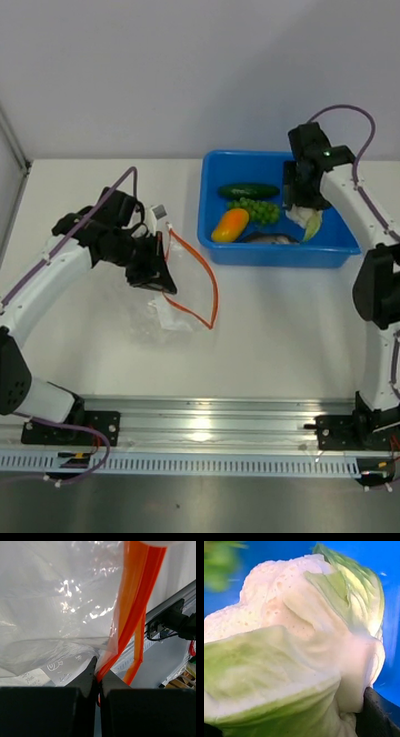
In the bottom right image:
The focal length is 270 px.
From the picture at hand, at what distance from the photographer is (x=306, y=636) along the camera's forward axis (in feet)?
0.34

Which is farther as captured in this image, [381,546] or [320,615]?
[381,546]

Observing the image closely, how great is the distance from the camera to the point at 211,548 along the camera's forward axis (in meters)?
0.24

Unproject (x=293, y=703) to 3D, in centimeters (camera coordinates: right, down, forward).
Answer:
(-0.4, 2.2, 8.9)

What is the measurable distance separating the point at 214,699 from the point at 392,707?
0.07m

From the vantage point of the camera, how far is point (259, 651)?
0.09m

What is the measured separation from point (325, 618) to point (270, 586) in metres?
0.03

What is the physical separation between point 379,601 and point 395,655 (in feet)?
0.56

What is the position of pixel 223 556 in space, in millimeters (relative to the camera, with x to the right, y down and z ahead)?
(-72, -74, 241)

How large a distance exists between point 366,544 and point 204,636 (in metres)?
0.20

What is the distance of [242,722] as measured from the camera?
0.286 feet

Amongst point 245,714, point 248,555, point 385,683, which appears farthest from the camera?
point 385,683

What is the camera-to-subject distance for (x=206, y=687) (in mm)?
91

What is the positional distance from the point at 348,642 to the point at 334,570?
0.110 feet

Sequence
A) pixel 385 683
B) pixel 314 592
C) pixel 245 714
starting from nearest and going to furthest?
1. pixel 245 714
2. pixel 314 592
3. pixel 385 683

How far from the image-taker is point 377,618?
0.13 m

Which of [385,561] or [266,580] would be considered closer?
[266,580]

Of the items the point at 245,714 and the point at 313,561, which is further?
the point at 313,561

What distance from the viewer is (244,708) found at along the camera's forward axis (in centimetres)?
8.6

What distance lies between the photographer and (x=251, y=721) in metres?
0.09

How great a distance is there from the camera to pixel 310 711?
93 mm

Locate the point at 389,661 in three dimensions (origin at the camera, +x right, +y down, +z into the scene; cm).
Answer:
(9.6, 2.5, 29.6)
